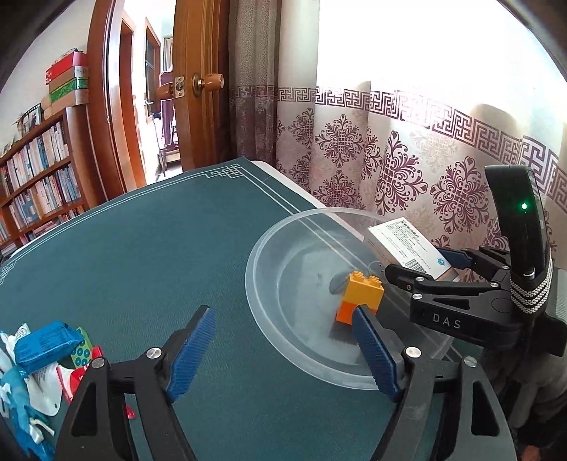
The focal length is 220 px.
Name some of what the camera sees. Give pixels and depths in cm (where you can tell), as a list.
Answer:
- patterned curtain (408, 159): 27.1 cm
- bookshelf (38, 177)
- white medicine box (408, 244): 19.5 cm
- clear plastic bowl (269, 319)

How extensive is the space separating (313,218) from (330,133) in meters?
0.334

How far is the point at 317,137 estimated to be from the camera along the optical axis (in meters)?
0.502

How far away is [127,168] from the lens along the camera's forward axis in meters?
1.072

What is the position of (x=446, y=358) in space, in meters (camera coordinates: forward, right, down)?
(0.159, 0.167, 0.113)

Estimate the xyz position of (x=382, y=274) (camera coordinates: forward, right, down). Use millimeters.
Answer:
(240, 115, 30)

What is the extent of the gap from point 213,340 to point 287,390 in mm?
79

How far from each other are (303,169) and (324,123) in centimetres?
26.6

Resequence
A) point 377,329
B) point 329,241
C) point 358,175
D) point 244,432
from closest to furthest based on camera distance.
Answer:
1. point 377,329
2. point 244,432
3. point 329,241
4. point 358,175

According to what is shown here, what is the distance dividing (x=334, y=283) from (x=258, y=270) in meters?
0.085

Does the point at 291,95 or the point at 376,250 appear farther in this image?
the point at 291,95

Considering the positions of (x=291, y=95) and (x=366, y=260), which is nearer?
(x=366, y=260)

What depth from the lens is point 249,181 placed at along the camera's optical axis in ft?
1.351

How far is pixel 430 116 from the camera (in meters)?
0.216

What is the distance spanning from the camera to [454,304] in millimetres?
104

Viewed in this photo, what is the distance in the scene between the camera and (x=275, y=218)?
0.321m

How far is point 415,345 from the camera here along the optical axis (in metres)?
0.172

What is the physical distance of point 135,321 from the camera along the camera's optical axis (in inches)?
7.12
